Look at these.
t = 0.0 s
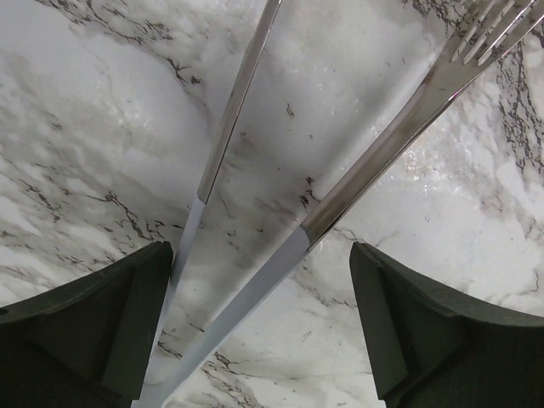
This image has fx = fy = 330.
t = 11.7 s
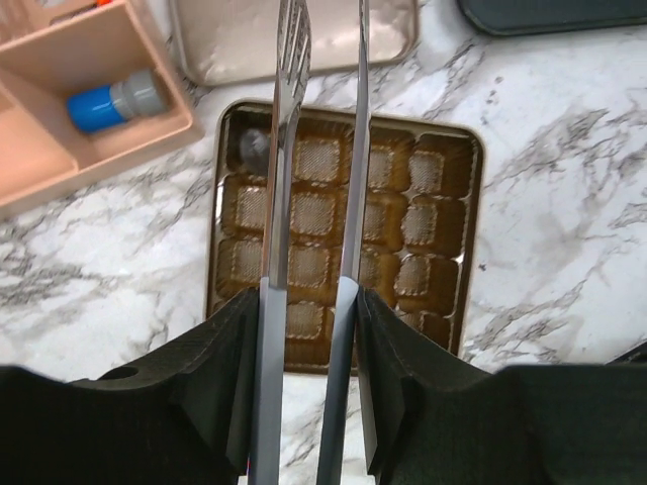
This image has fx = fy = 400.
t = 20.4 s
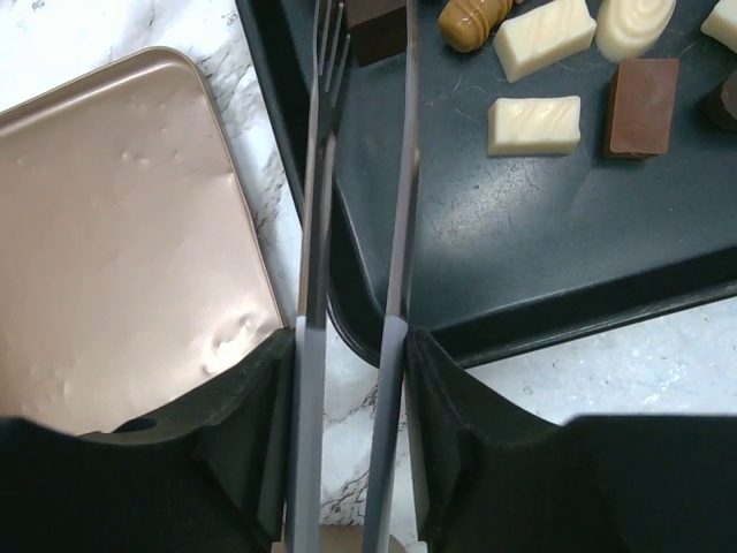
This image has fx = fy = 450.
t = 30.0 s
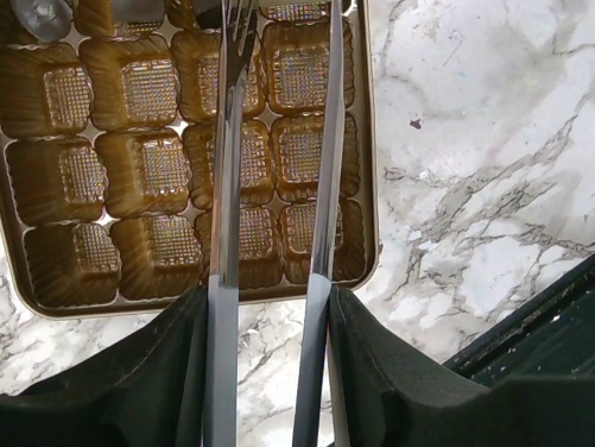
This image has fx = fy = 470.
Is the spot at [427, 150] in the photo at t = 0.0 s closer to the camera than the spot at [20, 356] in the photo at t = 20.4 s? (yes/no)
yes

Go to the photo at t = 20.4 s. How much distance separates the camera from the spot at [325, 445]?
215 mm

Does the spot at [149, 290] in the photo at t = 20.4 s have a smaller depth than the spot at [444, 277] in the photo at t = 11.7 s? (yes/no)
yes

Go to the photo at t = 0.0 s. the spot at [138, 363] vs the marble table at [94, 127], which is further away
the marble table at [94, 127]

